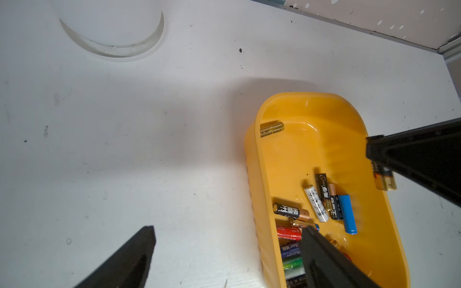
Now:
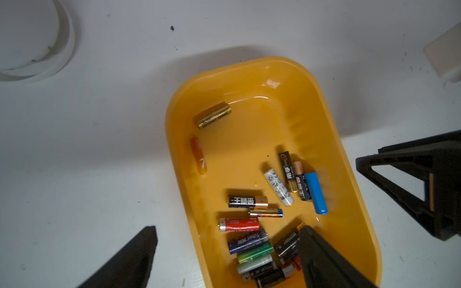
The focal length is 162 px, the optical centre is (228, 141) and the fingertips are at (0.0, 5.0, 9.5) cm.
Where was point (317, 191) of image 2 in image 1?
[348, 212]
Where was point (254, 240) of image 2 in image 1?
[296, 249]
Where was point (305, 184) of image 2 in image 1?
[338, 205]
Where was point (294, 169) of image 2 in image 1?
[329, 190]
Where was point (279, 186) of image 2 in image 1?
[318, 202]
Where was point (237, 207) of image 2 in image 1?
[283, 214]
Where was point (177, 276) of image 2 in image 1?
[220, 276]
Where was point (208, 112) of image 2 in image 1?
[266, 126]
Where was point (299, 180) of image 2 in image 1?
[333, 200]
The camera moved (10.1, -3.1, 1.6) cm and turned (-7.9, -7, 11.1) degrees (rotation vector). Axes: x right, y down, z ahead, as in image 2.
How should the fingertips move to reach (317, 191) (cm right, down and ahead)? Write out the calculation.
Same point in image 1: (348, 212)
Lens distortion: small
Corrected for the turn = (348, 212) rotated by (7.9, 7, -11.1) degrees = (386, 166)
Parallax in x = 386 - 317 = 69 px
Pixels from centre = 386 - 228 = 158 px
Depth = (focal length × move right - pixels from centre × move ahead) / parallax = (162 × 10.1 - 158 × 1.6) / 69 = (1636.2 - 252.8) / 69 = 1383.4 / 69 = 20.0 cm
Right of the camera ≈ 10.9 cm
Down from the camera ≈ 5.9 cm
From the fingertips = (right, down, depth) - fingertips = (10.9, 5.9, 20.0) - (0.0, 5.0, 9.5) = (10.9, 0.9, 10.5) cm
Would closing now pinch that exact spot? no
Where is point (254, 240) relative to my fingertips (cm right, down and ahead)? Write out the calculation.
Same point in image 1: (296, 249)
Lens distortion: small
Corrected for the turn = (296, 249) rotated by (7.9, 7, -11.1) degrees = (332, 209)
Parallax in x = 332 - 254 = 78 px
Pixels from centre = 332 - 228 = 104 px
Depth = (focal length × move right - pixels from centre × move ahead) / parallax = (162 × 10.1 - 104 × 1.6) / 78 = (1636.2 - 166.4) / 78 = 1469.8 / 78 = 18.8 cm
Right of the camera ≈ 3.0 cm
Down from the camera ≈ 10.8 cm
From the fingertips = (right, down, depth) - fingertips = (3.0, 10.8, 18.8) - (0.0, 5.0, 9.5) = (3.0, 5.8, 9.3) cm
Would closing now pinch that exact spot? no
